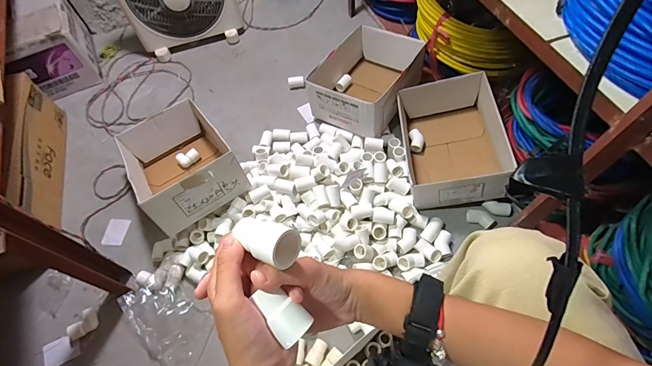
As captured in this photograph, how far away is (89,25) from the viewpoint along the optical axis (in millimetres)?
1261

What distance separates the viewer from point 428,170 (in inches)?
36.15

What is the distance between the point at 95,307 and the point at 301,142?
626mm

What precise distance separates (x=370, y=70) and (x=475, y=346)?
3.140 ft

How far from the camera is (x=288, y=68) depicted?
1169 mm

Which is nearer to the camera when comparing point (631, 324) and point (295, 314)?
point (295, 314)

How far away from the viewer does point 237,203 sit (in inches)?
32.95

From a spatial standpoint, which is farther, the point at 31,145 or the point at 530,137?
the point at 31,145

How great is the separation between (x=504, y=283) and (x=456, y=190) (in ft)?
1.533

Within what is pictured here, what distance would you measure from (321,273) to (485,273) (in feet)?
0.595

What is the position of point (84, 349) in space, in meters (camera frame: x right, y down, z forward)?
(-0.514, 0.355, 0.750)

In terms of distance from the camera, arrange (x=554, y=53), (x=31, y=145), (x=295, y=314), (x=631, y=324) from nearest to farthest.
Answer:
(x=295, y=314) < (x=554, y=53) < (x=631, y=324) < (x=31, y=145)

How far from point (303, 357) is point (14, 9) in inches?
51.20

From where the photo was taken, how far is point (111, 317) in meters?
0.775

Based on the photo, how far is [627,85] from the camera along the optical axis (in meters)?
0.490

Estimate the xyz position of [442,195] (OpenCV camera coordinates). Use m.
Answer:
(0.266, 0.028, 0.803)

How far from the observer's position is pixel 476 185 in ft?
2.551

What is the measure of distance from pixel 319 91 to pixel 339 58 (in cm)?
17.3

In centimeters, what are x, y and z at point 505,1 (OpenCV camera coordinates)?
(30.7, -31.1, 60.1)

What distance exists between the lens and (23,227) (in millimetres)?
553

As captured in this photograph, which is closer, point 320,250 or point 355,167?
point 320,250

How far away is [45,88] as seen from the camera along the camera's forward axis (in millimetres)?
1095

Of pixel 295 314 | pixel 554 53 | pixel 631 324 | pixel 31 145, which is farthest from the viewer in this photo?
pixel 31 145
